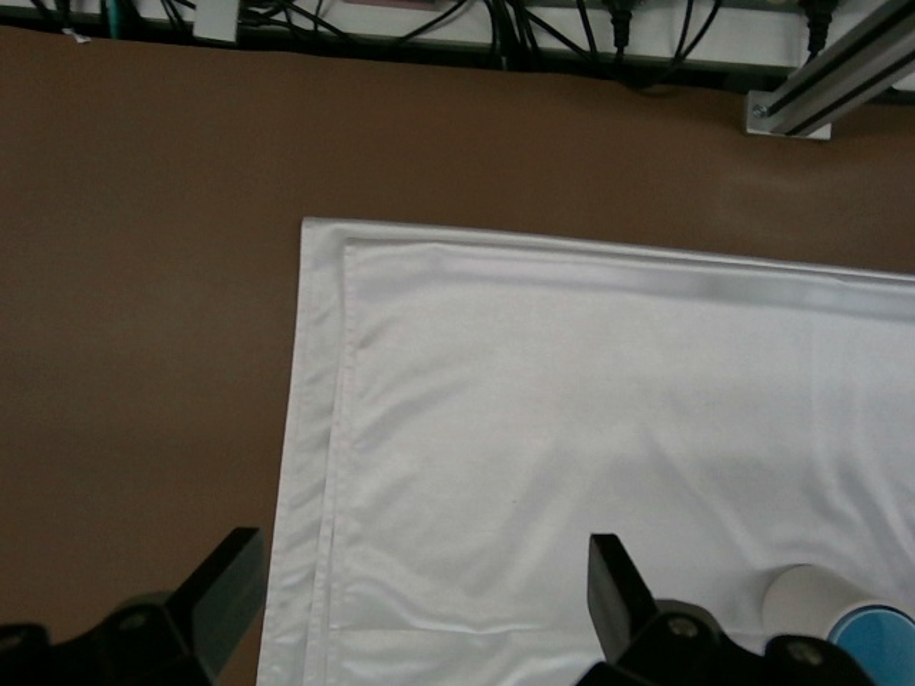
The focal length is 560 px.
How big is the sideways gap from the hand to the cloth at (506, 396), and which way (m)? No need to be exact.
right 0.05

